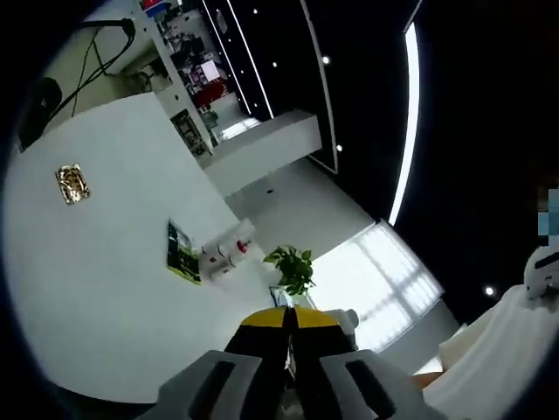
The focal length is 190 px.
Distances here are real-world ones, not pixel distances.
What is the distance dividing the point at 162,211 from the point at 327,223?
291.0 centimetres

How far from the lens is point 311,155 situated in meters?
3.96

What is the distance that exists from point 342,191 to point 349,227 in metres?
0.85

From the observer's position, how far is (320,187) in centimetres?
361.7

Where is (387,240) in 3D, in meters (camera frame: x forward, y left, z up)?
(2.748, -1.653, -0.316)

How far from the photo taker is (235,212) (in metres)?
3.60

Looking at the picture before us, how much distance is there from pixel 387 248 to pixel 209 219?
9.108 ft

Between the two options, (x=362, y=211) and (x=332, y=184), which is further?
(x=332, y=184)

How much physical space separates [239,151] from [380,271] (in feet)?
9.39

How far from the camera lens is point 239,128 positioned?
4.93 meters

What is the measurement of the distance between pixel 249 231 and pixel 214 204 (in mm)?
584

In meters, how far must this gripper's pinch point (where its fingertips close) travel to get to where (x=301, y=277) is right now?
1.22

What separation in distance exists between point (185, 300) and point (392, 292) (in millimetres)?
2755

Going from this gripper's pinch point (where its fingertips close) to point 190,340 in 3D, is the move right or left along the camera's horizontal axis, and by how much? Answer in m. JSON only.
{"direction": "left", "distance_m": 0.172}

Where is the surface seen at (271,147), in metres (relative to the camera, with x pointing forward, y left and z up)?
(2.887, 0.277, 1.219)

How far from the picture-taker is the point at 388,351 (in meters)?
1.74

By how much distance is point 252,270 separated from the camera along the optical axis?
103.9 cm

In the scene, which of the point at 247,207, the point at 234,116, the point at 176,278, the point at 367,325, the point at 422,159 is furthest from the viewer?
the point at 234,116

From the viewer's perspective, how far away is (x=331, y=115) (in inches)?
104.40

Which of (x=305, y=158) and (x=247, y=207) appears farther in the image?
(x=305, y=158)

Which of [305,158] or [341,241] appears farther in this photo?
[305,158]

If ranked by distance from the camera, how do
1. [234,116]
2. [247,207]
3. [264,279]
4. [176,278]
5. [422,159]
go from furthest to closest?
1. [234,116]
2. [247,207]
3. [422,159]
4. [264,279]
5. [176,278]

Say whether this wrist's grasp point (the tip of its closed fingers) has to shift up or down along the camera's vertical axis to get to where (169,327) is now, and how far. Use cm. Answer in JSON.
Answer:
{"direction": "down", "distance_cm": 12.5}

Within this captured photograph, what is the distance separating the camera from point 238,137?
2920 millimetres

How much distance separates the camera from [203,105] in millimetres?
3436

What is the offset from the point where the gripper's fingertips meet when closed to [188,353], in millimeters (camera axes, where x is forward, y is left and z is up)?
(94, 166, -172)

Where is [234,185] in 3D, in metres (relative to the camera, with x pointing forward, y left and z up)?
(3.050, 0.918, 0.604)
